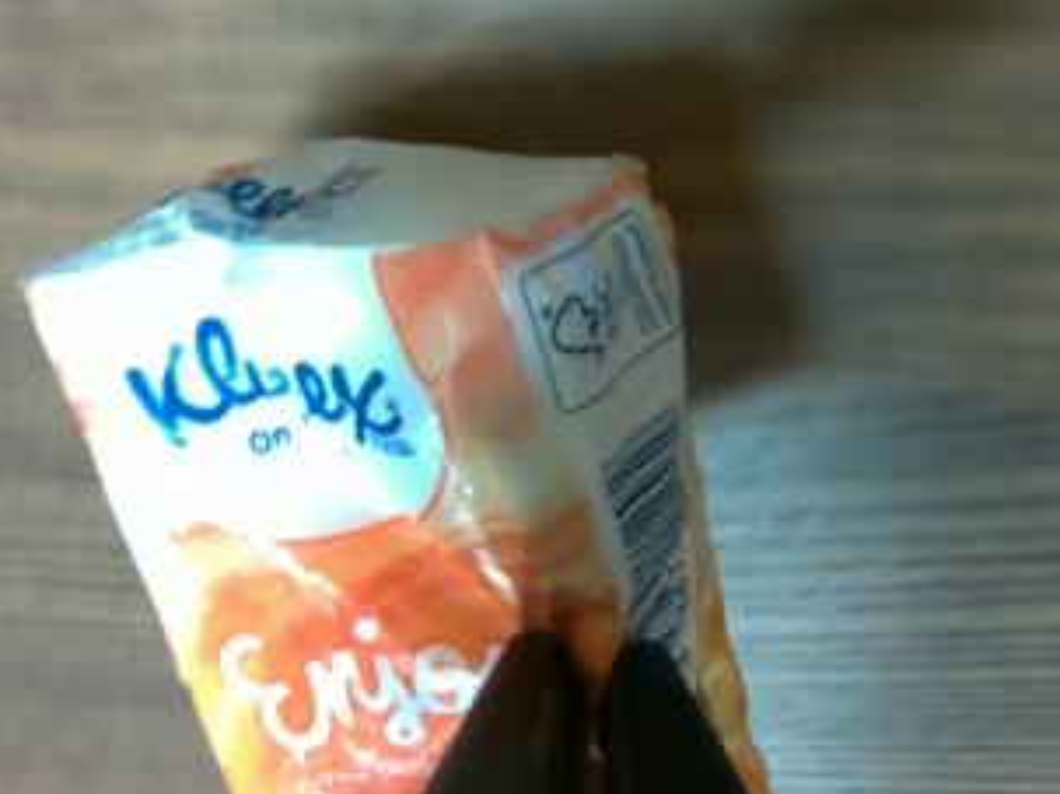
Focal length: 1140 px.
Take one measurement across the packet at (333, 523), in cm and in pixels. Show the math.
Actual span: about 5.2 cm
Edges: (138, 562), (691, 454)
Apparent span = sqrt((691 - 138)^2 + (562 - 454)^2) = 563 px
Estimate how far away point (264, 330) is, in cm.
9.1
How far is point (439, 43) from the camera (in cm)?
13.1
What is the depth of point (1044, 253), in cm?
13.0
